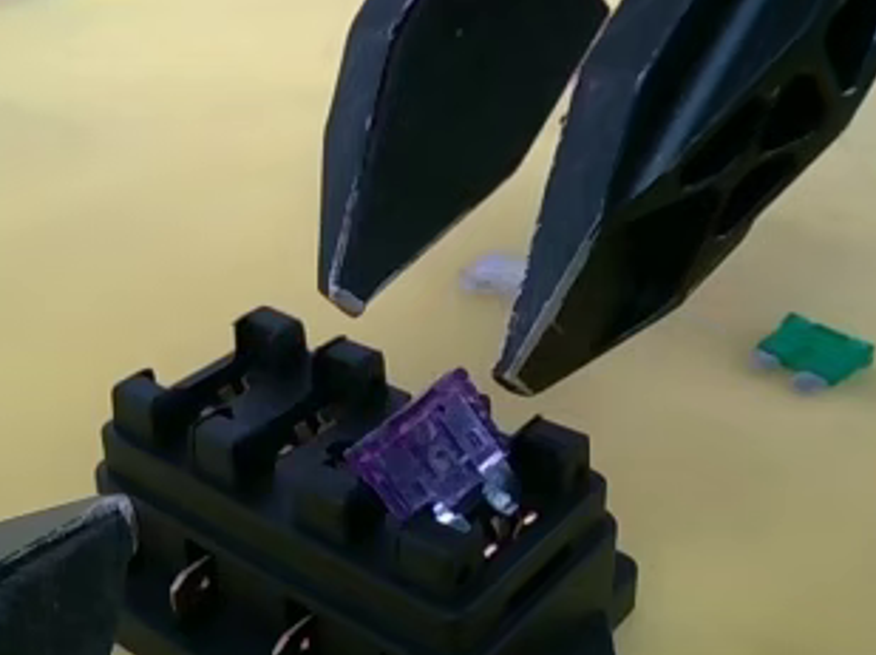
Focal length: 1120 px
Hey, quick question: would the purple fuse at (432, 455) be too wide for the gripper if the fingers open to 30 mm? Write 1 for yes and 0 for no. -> 0
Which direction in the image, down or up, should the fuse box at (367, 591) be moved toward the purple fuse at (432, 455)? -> up
